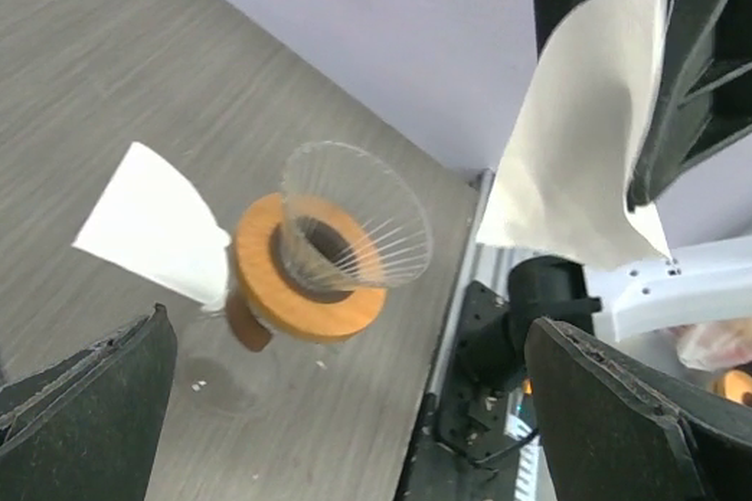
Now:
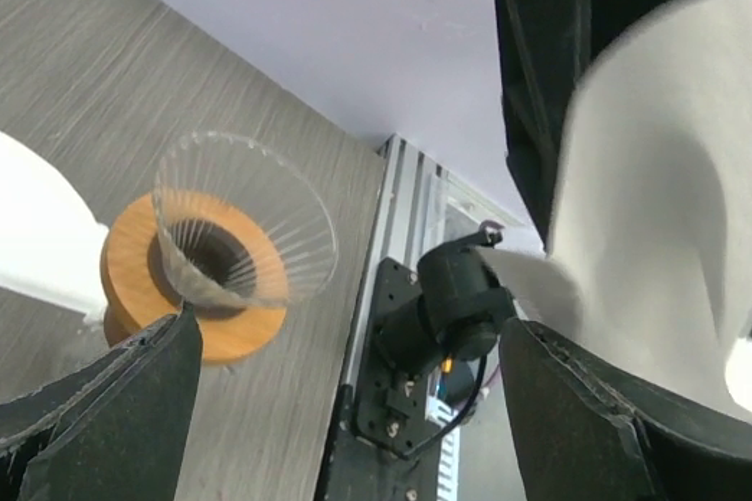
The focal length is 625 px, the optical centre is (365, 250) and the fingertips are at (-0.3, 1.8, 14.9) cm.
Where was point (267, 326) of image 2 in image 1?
[368, 308]
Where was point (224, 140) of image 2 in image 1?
[338, 148]
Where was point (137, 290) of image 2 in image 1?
[260, 270]
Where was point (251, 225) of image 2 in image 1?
[355, 226]
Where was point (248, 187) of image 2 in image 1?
[356, 192]
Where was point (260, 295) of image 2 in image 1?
[363, 280]
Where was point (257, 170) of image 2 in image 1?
[365, 176]
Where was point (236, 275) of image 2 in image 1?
[344, 266]
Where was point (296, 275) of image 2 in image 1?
[393, 267]
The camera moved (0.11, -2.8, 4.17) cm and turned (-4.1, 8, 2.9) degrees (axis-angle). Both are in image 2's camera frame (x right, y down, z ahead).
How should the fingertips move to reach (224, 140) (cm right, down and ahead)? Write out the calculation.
In image 1: (338, 148)
Lens distortion: small
With the camera's turn undone = (338, 148) rotated by (4.1, -8, -2.9) degrees = (242, 103)
Parallax in y = 103 - 140 = -37 px
Pixels from centre = 103 - 250 = -147 px
Depth = (focal length * move down - pixels from centre * move ahead) / parallax = (625 * (-2.8) - (-147) * 4.17) / (-37) = (-1750 - (-612.99)) / (-37) = -1137.01 / (-37) = 30.7 cm
Right of the camera = (x - centre x) * depth / focal length = (224 - 365) * 30.7 / 625 = -6.9 cm
Down from the camera = (y - centre y) * depth / focal length = (140 - 250) * 30.7 / 625 = -5.4 cm
From the fingertips = (right, down, depth) - fingertips = (-6.9, -5.4, 30.7) - (-0.3, 1.8, 14.9) = (-6.6, -7.2, 15.8) cm
Between the fingers? no
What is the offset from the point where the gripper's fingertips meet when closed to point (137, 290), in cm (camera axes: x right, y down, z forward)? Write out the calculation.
In image 1: (260, 270)
Lens distortion: small
With the camera's turn undone = (260, 270) rotated by (4.1, -8, -2.9) degrees = (168, 233)
Parallax in y = 233 - 290 = -57 px
Pixels from centre = 233 - 250 = -17 px
Depth = (focal length * move down - pixels from centre * move ahead) / parallax = (625 * (-2.8) - (-17) * 4.17) / (-57) = (-1750 - (-70.89)) / (-57) = -1679.11 / (-57) = 29.5 cm
Right of the camera = (x - centre x) * depth / focal length = (137 - 365) * 29.5 / 625 = -10.8 cm
Down from the camera = (y - centre y) * depth / focal length = (290 - 250) * 29.5 / 625 = 1.9 cm
From the fingertips = (right, down, depth) - fingertips = (-10.8, 1.9, 29.5) - (-0.3, 1.8, 14.9) = (-10.5, 0.1, 14.6) cm
Between the fingers? no
